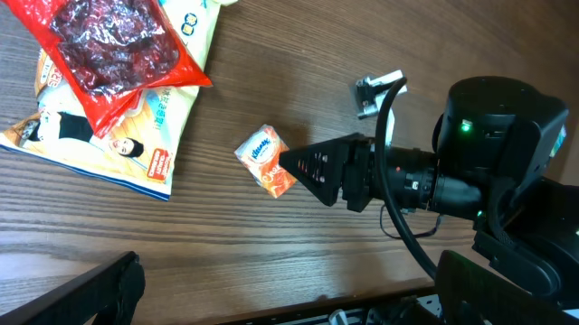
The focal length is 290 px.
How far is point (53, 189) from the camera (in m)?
0.269
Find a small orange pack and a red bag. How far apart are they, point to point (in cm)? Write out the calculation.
Small orange pack: at (258, 153), depth: about 32.5 cm
Red bag: at (109, 41), depth: about 22.2 cm
Gap across the image: about 13.2 cm
Depth gap = 32.5 - 22.2 = 10.3 cm
Straight-line distance = sqrt(gap across the image^2 + depth gap^2) = sqrt(13.2^2 + 10.3^2) = 16.7 cm
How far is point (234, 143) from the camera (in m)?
0.340
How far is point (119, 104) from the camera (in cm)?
23.0
